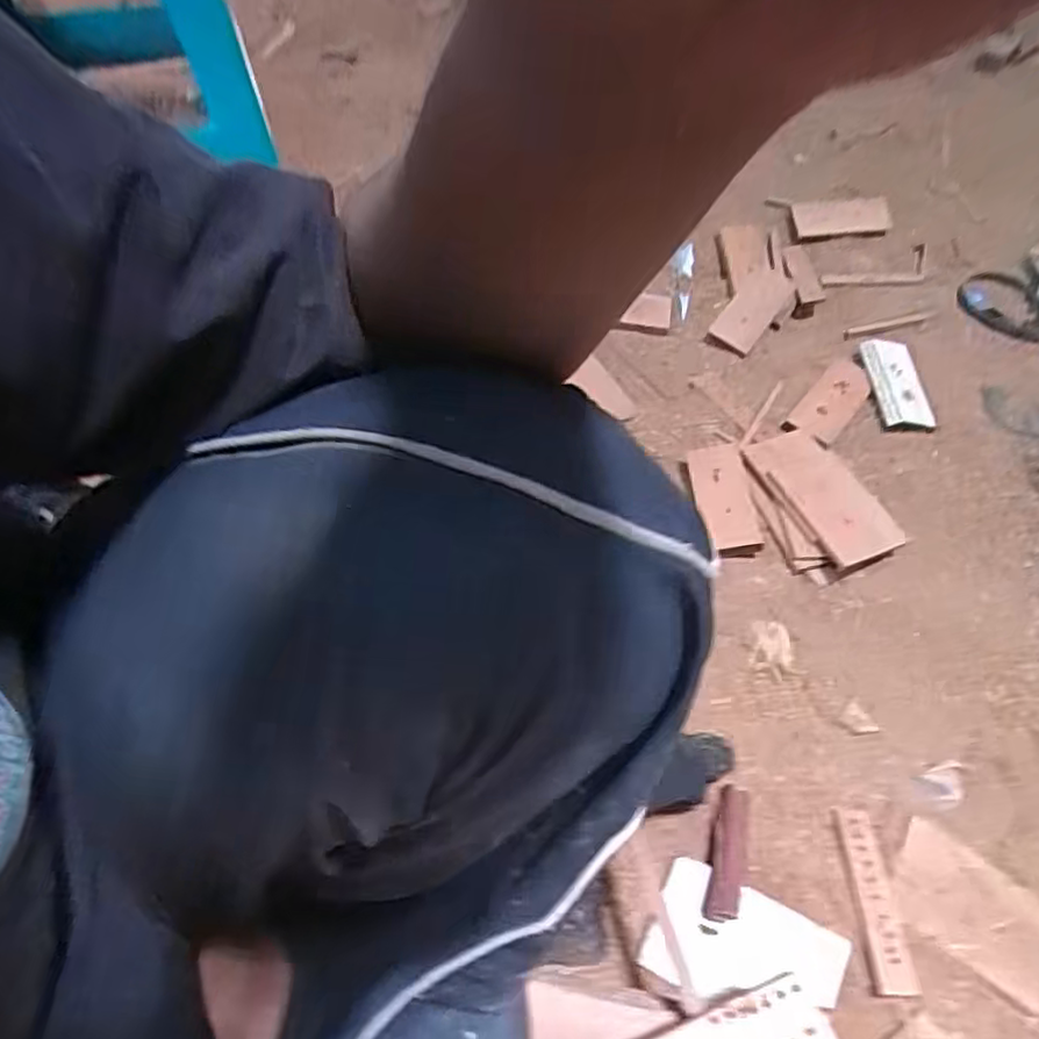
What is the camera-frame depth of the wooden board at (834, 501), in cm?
75.2
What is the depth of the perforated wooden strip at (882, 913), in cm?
55.4
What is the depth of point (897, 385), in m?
0.83
